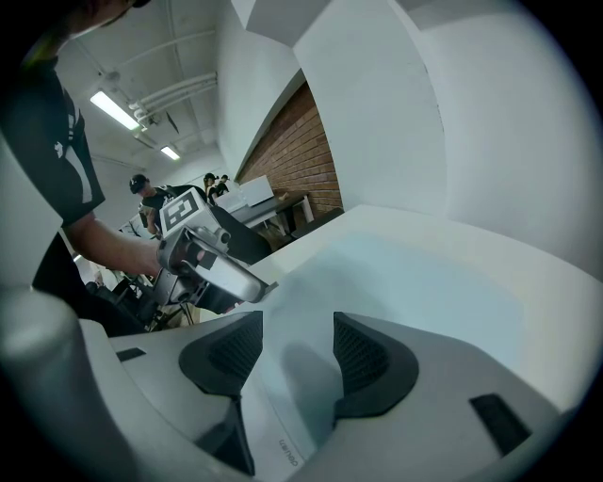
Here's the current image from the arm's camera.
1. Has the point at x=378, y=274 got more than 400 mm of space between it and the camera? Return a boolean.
false
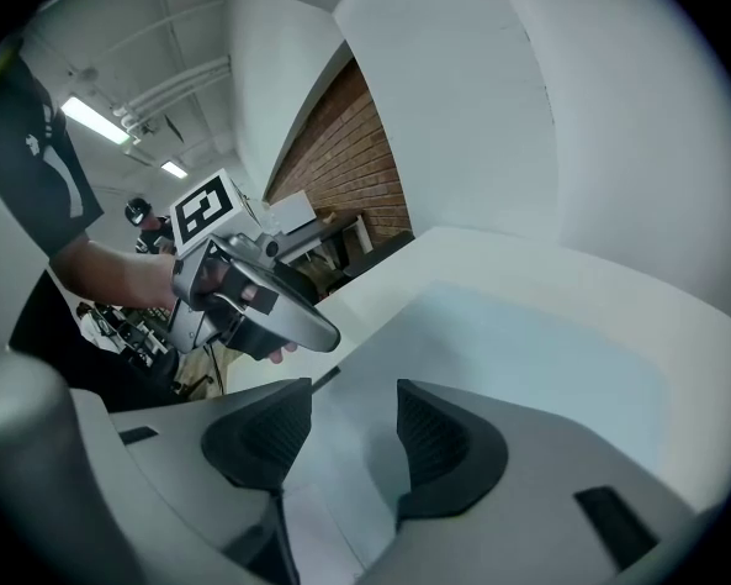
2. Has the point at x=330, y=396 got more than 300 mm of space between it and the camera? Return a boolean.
false
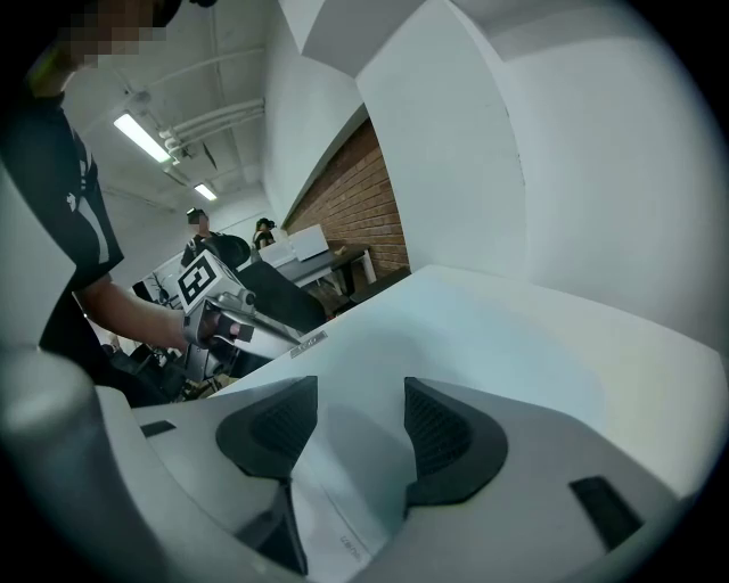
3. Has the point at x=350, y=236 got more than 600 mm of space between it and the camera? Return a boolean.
true
